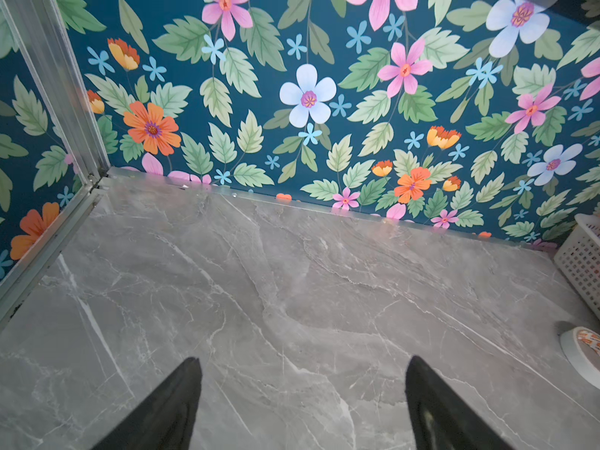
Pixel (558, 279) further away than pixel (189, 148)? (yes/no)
Yes.
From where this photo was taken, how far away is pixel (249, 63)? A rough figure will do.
Around 368 millimetres.
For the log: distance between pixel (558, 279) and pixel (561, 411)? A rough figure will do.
I'd say 308 millimetres.
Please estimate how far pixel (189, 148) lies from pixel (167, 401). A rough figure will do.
Straight line: 454 millimetres.
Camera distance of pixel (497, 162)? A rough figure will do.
Somewhere near 484 millimetres.
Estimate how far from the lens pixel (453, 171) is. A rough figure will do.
I'd estimate 495 millimetres.
